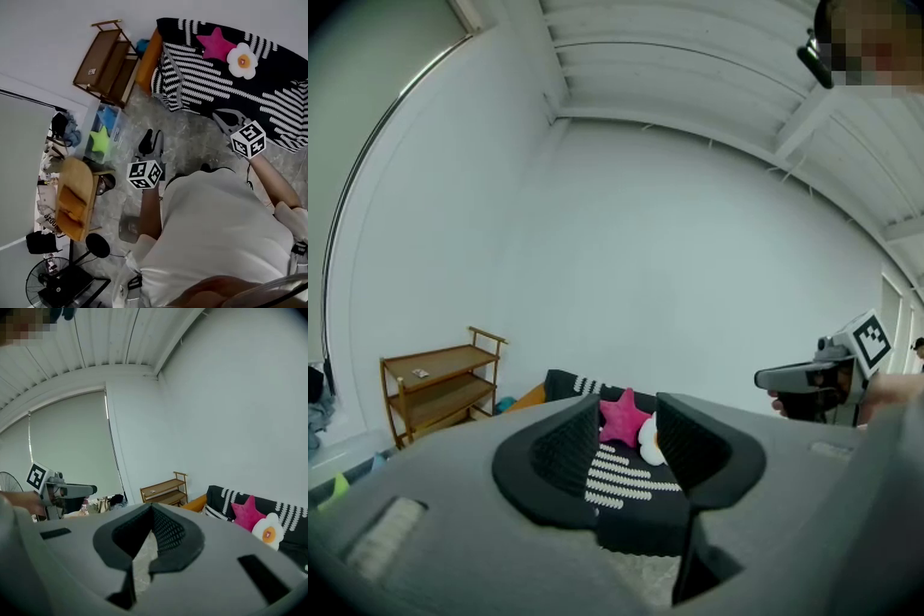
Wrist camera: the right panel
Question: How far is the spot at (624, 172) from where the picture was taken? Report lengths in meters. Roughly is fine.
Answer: Maybe 1.28 meters.

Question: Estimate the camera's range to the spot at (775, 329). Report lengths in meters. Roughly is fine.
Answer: The depth is 1.11 meters.

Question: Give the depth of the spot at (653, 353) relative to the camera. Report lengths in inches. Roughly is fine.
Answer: Roughly 48 inches.

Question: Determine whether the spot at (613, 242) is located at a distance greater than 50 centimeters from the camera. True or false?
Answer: True

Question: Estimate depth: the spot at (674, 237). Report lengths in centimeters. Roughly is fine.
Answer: 123 centimeters.

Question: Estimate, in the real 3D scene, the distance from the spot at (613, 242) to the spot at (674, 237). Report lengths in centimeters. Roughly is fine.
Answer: They're about 45 centimeters apart.

